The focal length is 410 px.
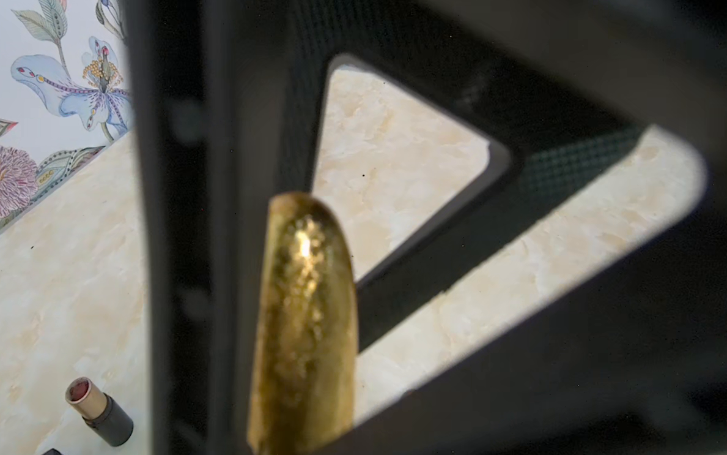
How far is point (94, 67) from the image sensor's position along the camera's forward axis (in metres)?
0.51

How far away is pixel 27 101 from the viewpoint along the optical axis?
0.43m

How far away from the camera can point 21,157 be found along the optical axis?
17.43 inches

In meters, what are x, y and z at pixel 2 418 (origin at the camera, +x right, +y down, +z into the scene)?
(-0.278, 0.139, 0.274)

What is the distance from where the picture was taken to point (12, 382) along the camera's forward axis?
0.962ft

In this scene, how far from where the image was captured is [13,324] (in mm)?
328

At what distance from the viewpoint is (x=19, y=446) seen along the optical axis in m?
0.26

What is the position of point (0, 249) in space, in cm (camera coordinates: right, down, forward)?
(-40.0, 2.3, 38.9)

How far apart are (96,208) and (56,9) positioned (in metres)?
0.24

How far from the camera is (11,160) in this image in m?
0.43

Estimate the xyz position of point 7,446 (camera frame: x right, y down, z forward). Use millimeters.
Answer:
(-261, 151, 262)

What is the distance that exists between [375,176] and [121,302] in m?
0.28

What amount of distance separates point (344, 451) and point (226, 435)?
0.02 metres

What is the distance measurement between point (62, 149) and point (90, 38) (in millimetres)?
145

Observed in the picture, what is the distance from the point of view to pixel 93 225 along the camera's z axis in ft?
1.36

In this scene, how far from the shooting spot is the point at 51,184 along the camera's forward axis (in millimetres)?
486
